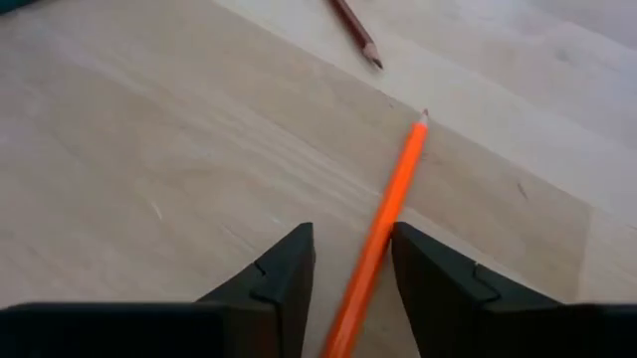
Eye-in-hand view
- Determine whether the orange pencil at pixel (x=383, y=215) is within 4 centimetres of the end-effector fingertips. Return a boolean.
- true
